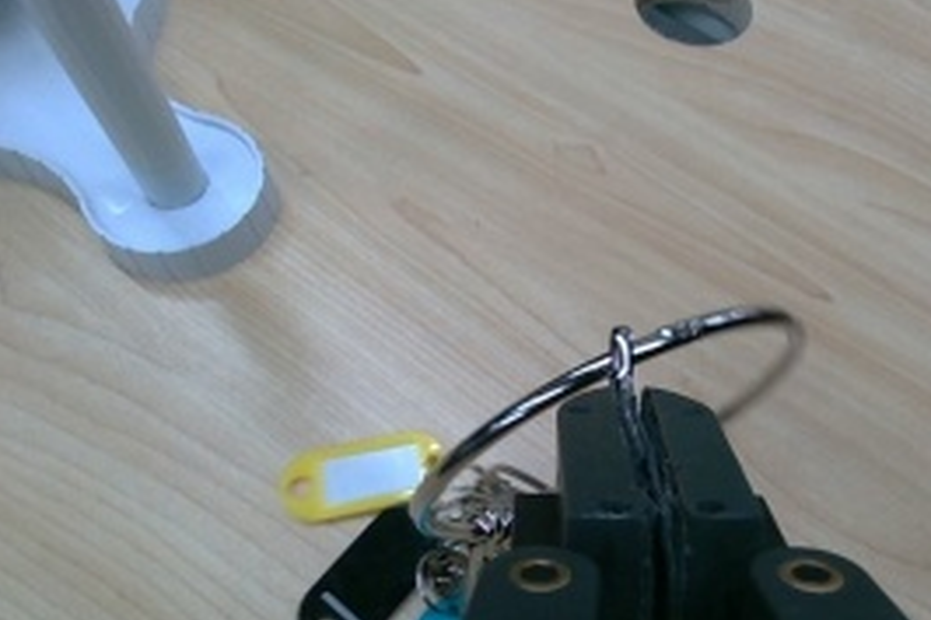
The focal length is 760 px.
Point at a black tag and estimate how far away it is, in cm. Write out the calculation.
Pixel: (362, 590)
Edge pixels: (338, 562), (393, 610)
Span in the image = sqrt((393 - 338)**2 + (610 - 562)**2) = 73 px
Real span ~ 2.0 cm
Distance = focal length * real span / span in the image = 760 * 2.0 / 73 = 20.8 cm
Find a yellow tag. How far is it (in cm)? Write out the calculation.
Pixel: (355, 474)
Edge pixels: (355, 443), (369, 511)
Span in the image = sqrt((369 - 355)**2 + (511 - 443)**2) = 69 px
Real span ~ 2.1 cm
Distance = focal length * real span / span in the image = 760 * 2.1 / 69 = 23.1 cm
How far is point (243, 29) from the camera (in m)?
0.295
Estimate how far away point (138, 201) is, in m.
0.242
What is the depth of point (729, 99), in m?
0.296
